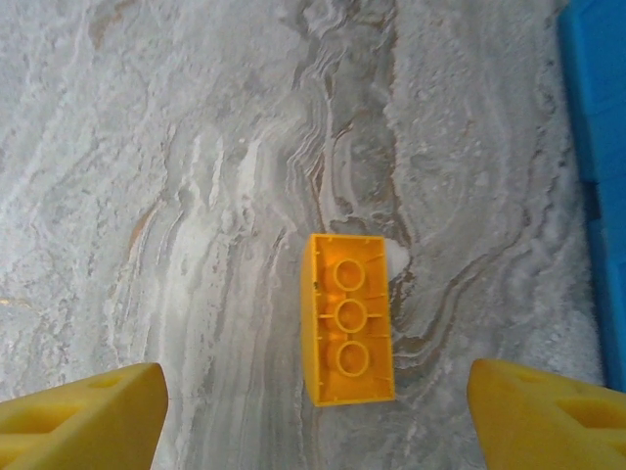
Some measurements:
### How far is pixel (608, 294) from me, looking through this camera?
19.3 cm from the camera.

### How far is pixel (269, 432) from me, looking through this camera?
15.1 cm from the camera.

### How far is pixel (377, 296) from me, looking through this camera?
15.5 cm from the camera.

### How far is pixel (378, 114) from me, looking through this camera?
20.2 cm from the camera.

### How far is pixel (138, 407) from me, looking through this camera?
8.1 cm from the camera.

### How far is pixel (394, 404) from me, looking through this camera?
16.8 cm from the camera.

